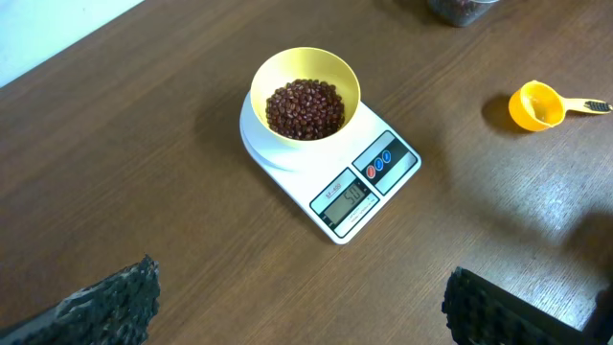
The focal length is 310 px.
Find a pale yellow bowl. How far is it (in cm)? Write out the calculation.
Pixel: (301, 62)
Edges: (251, 97), (359, 97)
Span in the image = 359 - 251 = 108 px
True span ~ 12.1 cm
Distance = focal length * true span / span in the image = 310 * 12.1 / 108 = 34.7 cm
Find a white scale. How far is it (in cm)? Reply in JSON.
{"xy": [341, 185], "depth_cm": 37.2}
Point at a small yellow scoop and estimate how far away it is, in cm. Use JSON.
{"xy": [539, 106], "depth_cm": 41.7}
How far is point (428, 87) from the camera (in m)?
0.45
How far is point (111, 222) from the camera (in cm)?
37.6
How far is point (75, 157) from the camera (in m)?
0.40
